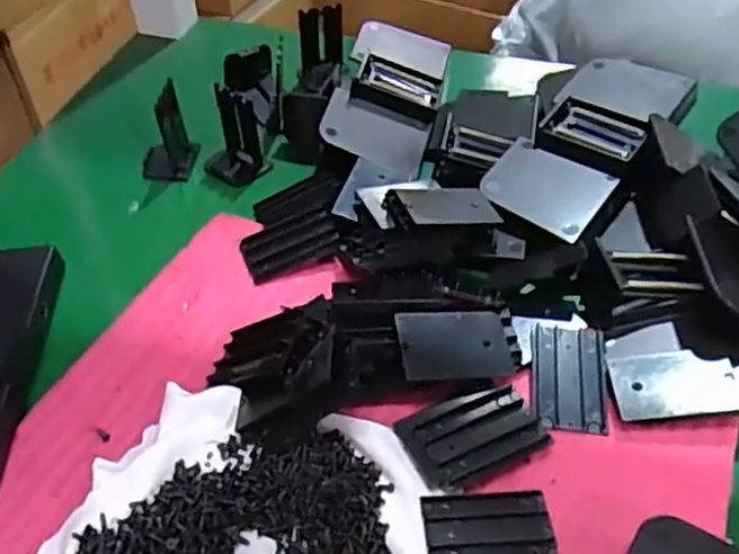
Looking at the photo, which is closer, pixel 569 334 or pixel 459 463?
pixel 459 463

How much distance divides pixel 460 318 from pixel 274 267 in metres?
0.115

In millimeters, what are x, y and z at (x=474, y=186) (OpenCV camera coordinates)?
(64, -55, 454)

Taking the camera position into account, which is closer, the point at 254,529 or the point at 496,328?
the point at 254,529

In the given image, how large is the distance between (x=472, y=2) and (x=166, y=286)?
118.4 centimetres

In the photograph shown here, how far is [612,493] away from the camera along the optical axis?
1.086 ft

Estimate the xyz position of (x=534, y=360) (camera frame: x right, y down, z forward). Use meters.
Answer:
(0.081, 0.041, 0.369)

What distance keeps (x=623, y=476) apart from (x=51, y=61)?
1.730 meters

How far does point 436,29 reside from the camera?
147.1cm

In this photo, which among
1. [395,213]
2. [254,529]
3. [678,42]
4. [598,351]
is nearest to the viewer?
[254,529]

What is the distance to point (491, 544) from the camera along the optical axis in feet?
1.022

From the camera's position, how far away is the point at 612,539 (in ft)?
1.039

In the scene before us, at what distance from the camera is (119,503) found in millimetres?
322

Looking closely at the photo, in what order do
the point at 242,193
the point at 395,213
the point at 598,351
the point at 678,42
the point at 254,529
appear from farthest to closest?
the point at 678,42 → the point at 242,193 → the point at 395,213 → the point at 598,351 → the point at 254,529

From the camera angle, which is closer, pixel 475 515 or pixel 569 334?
pixel 475 515

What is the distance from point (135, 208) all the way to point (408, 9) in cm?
112.4

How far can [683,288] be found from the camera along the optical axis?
0.380 metres

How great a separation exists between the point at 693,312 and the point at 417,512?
0.179 meters

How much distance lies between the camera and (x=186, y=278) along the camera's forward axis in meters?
0.423

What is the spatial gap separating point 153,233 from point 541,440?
277mm

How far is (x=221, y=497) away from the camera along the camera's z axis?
0.322 m

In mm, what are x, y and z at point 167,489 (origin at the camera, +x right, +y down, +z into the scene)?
(-89, 94, 328)

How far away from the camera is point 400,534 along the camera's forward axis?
1.034 ft
